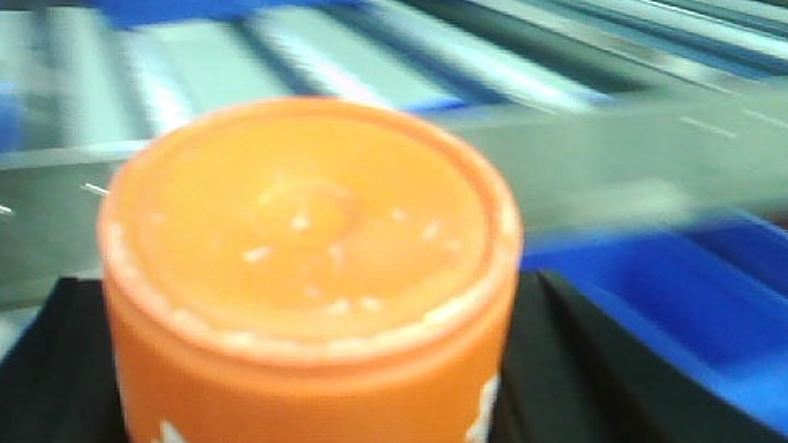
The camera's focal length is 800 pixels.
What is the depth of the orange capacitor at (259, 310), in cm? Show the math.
True size ≈ 4.1 cm
Edge pixels: (107, 310), (512, 310)
Size in pixels = 512 − 107 = 405 px
Depth = focal length × true size / size in pixels = 800 × 4.1 / 405 = 8.1 cm
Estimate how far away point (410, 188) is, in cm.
9.1
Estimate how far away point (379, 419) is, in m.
0.07
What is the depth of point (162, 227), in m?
0.09
